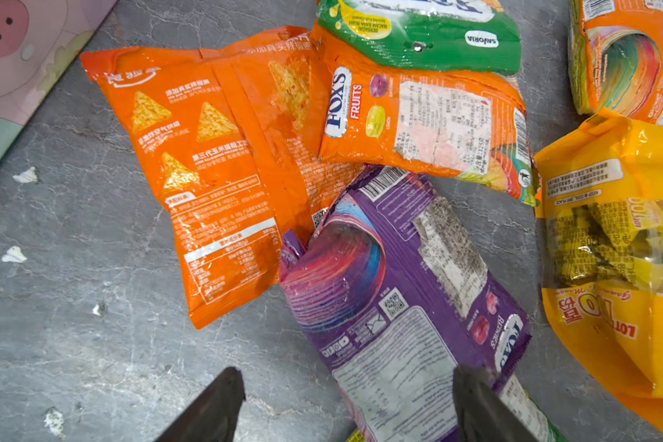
The photo shows the orange fruit-candy packet seen at (x=440, y=124), relative to the yellow packet seen at (x=639, y=208), on the left.
To reach the horizontal middle of the picture, the green packet seen at (x=431, y=24) must slide left.
Going from the purple packet seen at (x=400, y=306) to the green packet seen at (x=431, y=24) in camera left/right, up/down and forward/back terms: 0.02 m to the right, 0.15 m up and 0.03 m forward.
Vertical direction of the green packet seen at (x=431, y=24) from the yellow packet seen at (x=639, y=208) in the frame: up
